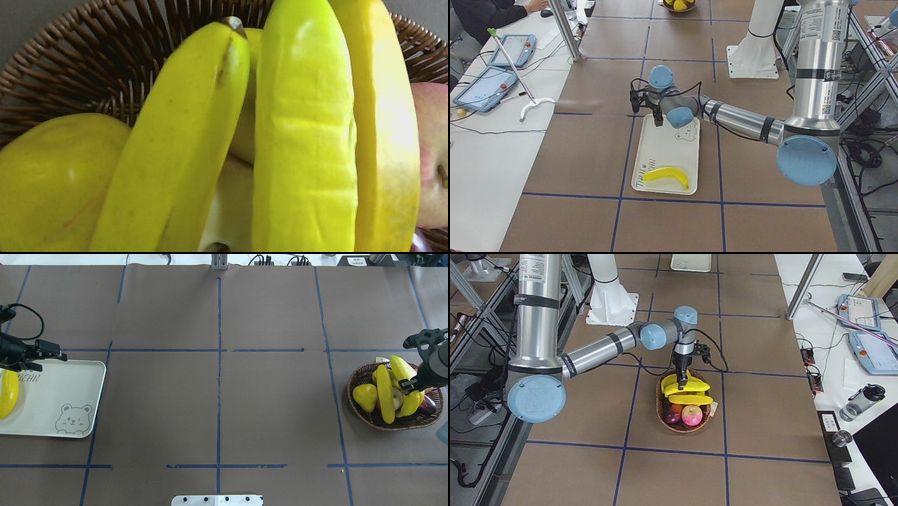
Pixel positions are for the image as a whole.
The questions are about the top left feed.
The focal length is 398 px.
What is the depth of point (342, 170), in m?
0.121
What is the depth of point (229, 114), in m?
0.161
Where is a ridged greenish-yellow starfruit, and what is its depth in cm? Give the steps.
Location: (301, 142)
Edge pixels: (255, 136), (356, 138)
Span in pixels = √((356 - 255)² + (138 - 136)²) = 101 px
Real span ≈ 3.2 cm
Distance = focal length × real span / span in pixels = 398 × 3.2 / 101 = 12.6 cm
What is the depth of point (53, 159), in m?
0.169
